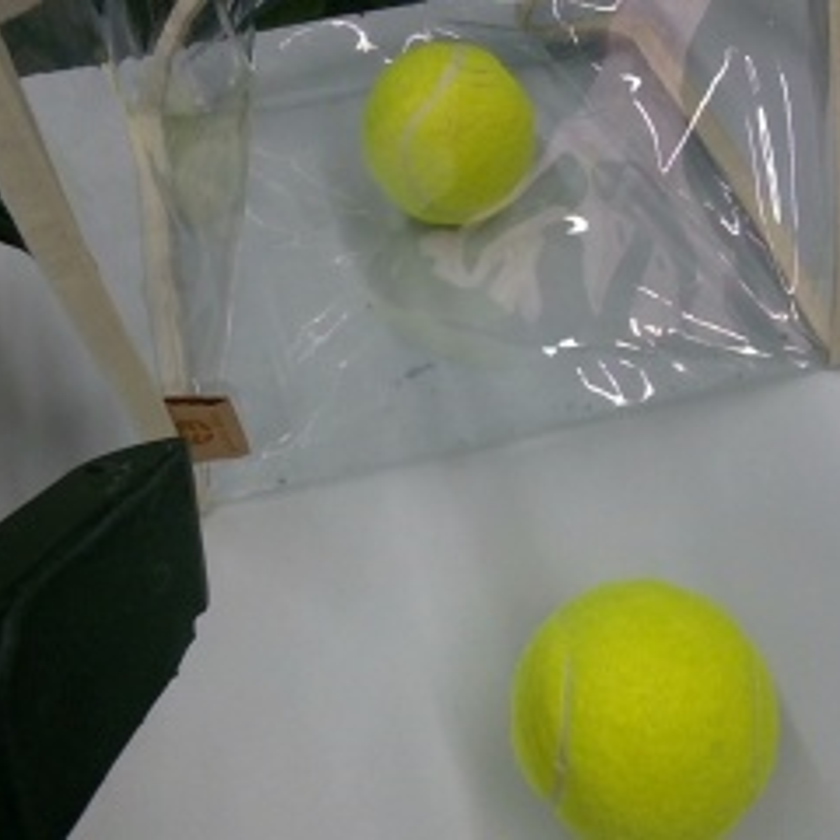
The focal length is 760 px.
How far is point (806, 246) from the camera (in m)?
0.30
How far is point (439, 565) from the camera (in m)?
0.25
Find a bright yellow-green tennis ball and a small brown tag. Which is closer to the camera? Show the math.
Bright yellow-green tennis ball: at (642, 701), depth ≈ 16.9 cm
Small brown tag: at (204, 414), depth ≈ 21.7 cm
Depths: 16.9 < 21.7
Answer: bright yellow-green tennis ball
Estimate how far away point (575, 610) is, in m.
0.20
